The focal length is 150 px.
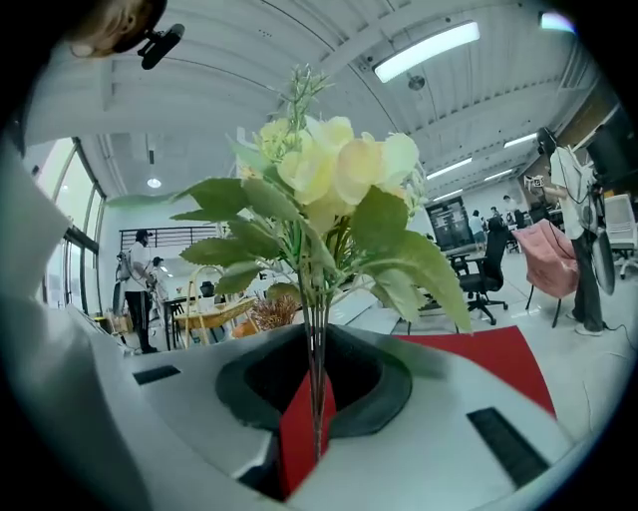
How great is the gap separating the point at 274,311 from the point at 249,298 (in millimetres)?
118

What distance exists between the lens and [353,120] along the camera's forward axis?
5.719ft

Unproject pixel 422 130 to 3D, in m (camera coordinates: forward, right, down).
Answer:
(1.912, 1.804, -2.141)

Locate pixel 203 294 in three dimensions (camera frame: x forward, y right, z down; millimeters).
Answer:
(4159, -3840, 1436)

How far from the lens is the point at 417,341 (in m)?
0.340

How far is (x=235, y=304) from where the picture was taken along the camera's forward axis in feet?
1.108

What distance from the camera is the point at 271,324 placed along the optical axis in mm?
472

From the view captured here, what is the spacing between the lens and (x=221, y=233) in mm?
1091

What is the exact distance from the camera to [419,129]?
1932 millimetres

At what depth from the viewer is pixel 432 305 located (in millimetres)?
1423

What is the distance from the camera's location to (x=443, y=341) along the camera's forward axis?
11.60 inches

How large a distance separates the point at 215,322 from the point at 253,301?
0.469 ft

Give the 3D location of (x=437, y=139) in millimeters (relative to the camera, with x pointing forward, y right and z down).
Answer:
(2127, 2346, -2249)

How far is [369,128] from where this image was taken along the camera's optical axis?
1.921m
